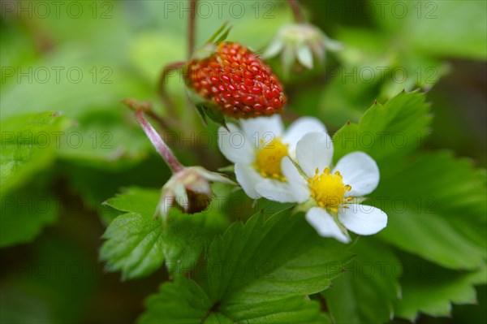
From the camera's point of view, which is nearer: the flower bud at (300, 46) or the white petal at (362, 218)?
The white petal

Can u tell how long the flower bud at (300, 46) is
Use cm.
1.4cm

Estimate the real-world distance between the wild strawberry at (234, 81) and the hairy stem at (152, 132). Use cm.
1.5cm

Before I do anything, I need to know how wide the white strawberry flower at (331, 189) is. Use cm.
1.6cm

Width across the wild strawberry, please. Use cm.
1.0cm

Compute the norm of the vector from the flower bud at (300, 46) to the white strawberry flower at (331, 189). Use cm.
4.1cm

